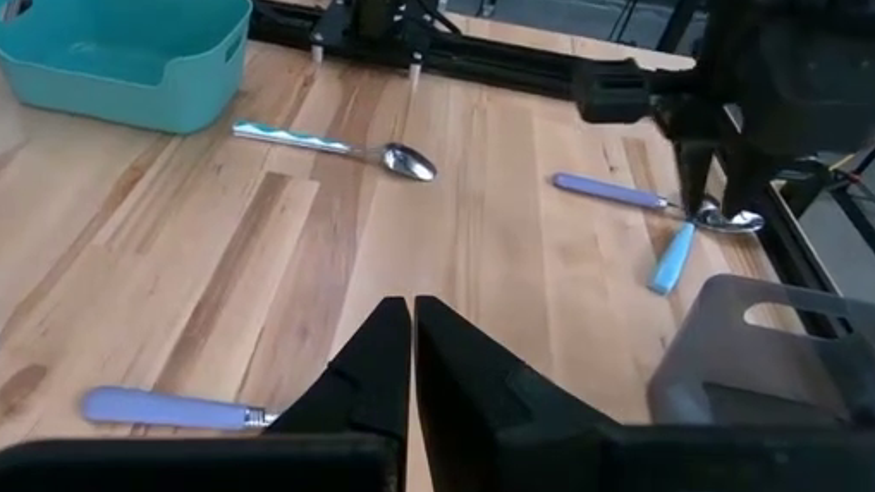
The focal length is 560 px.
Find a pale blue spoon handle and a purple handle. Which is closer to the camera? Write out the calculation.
Pale blue spoon handle: at (671, 264), depth ≈ 41.3 cm
Purple handle: at (121, 405), depth ≈ 29.0 cm
Depths: 29.0 < 41.3
Closer to the camera: purple handle
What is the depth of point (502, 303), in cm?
37.7
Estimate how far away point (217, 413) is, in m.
0.291
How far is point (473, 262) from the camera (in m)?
0.403
